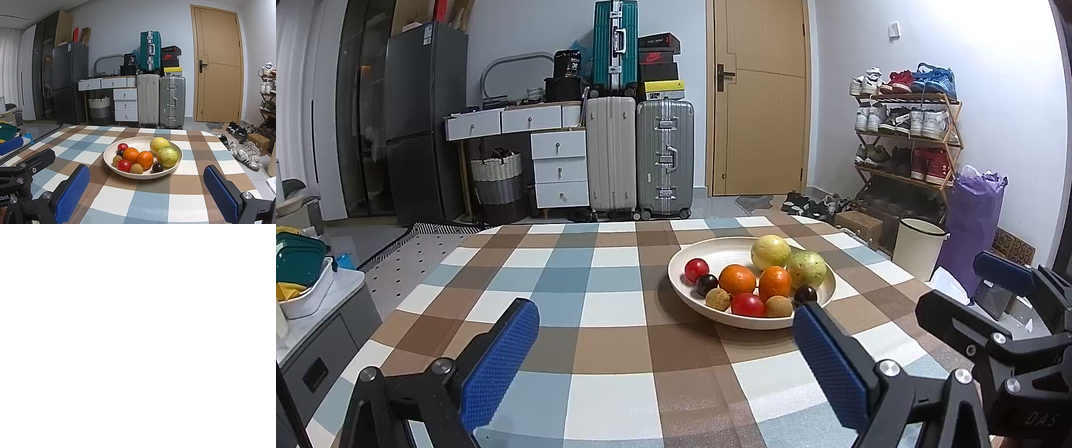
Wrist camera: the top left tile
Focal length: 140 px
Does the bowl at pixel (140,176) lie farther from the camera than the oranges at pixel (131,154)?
no
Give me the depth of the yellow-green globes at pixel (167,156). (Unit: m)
Maybe 0.28 metres.
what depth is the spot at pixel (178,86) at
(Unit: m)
The camera is 1.71 metres from the spot at pixel (178,86).
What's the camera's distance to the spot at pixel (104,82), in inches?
The depth is 76 inches.
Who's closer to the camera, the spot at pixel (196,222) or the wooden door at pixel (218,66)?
The spot at pixel (196,222) sits closer.
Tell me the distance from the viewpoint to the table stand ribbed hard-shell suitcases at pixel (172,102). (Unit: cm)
That's 177 centimetres.
